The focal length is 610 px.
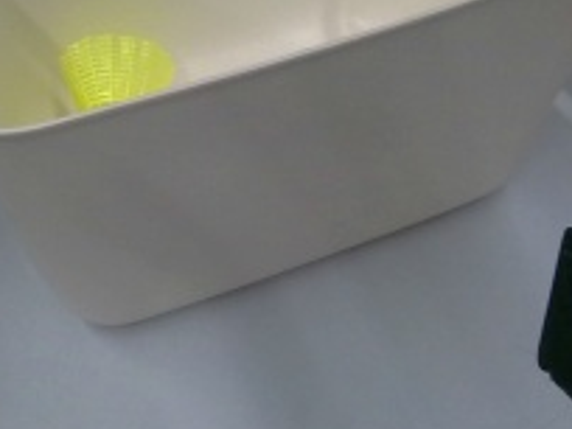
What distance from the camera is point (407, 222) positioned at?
30.5cm

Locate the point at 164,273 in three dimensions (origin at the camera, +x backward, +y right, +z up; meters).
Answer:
(-0.249, -0.051, -0.025)

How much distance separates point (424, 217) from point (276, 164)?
114mm

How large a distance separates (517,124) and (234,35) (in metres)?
0.185

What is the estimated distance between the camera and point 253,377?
0.272 meters

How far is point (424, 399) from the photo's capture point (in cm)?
27.1

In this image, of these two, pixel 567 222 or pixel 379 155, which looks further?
pixel 567 222

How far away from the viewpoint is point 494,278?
12.05 inches

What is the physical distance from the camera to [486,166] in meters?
0.295

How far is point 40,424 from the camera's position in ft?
0.831

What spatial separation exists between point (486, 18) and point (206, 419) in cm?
18.7

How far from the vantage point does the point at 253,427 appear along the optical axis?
259mm

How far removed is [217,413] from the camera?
262 mm

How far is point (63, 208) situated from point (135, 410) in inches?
4.33

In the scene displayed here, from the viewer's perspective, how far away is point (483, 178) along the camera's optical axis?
0.303 m

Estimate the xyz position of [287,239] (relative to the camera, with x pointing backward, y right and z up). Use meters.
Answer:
(-0.267, 0.000, -0.011)

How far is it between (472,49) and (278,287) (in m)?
0.139

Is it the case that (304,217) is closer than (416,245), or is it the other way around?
(304,217)

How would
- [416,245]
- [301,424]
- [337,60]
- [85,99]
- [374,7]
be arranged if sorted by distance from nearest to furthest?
[337,60], [301,424], [416,245], [85,99], [374,7]

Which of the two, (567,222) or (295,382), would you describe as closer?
(295,382)

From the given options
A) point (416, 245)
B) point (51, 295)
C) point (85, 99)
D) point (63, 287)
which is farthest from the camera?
point (85, 99)

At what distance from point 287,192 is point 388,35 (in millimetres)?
73

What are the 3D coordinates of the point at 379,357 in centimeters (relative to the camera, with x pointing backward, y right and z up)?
(-28.1, 4.0, -6.3)
